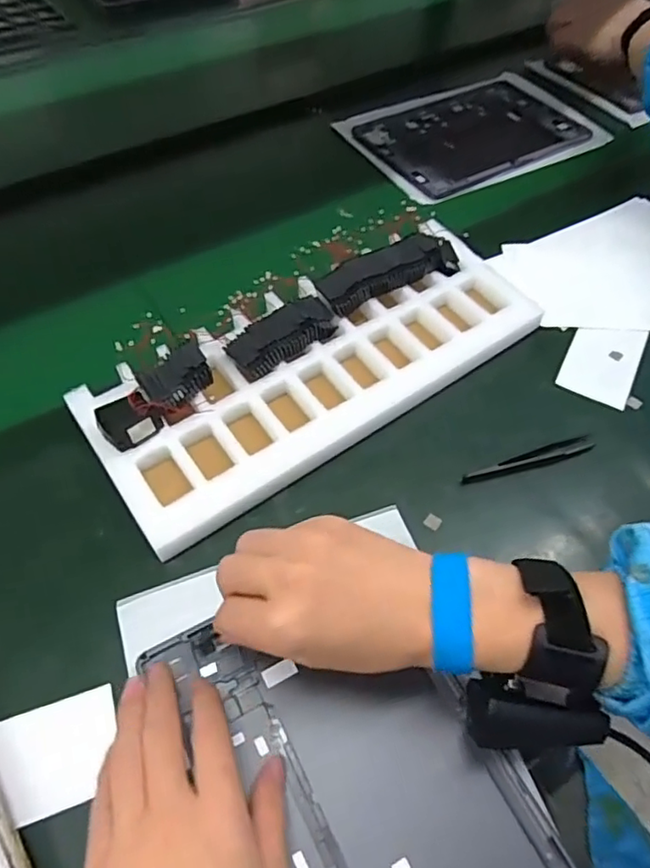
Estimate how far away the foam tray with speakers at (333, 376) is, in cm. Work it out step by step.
Endpoints: (113, 482), (487, 262)
Actual size ≈ 35.2 cm
Size in pixels = √((487 − 113)² + (482 − 262)²) = 434 px
Focal length ≈ 590 px
Depth = focal length × actual size ÷ size in pixels = 590 × 35.2 ÷ 434 = 47.9 cm
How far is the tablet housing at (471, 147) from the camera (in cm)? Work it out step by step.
Endpoints: (352, 131), (591, 134)
Actual size ≈ 29.8 cm
Size in pixels = √((591 − 352)² + (134 − 131)²) = 239 px
Depth = focal length × actual size ÷ size in pixels = 590 × 29.8 ÷ 239 = 73.6 cm
